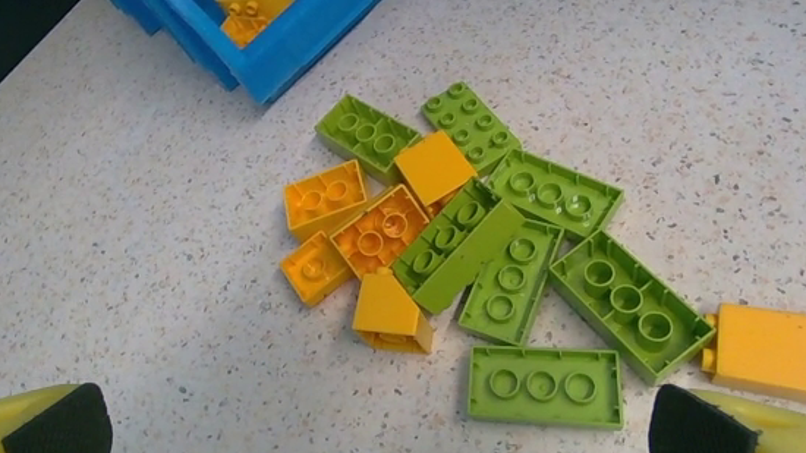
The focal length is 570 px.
> Along the gripper's pointing direction, would the green brick near (519, 384) lie beyond a 20 centimetres advance? Yes or no?
no
> Would moving the gripper 12 centimetres in its pointing direction leave it still before the lime green lego near (506, 295)? Yes or no?
yes
> right shift needed to reach the lime green lego near (506, 295)? Yes or no?
yes
> Work out how far left or right the green brick near (519, 384) is from the claw. (in cm)
right by 6.2 centimetres
